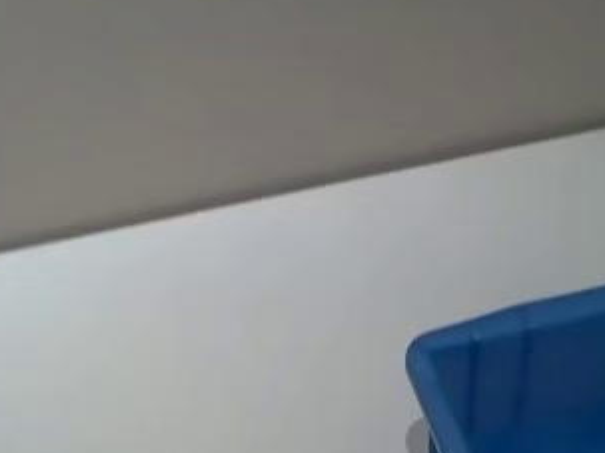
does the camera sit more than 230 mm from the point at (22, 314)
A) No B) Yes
B)
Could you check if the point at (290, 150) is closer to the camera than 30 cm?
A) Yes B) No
B)
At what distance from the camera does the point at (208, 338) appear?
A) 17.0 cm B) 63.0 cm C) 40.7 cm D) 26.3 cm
C)
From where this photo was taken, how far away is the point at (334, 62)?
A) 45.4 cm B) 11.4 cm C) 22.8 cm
A)
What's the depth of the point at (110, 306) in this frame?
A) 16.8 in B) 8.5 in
A)
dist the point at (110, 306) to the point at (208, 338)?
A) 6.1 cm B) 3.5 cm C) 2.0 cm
A)
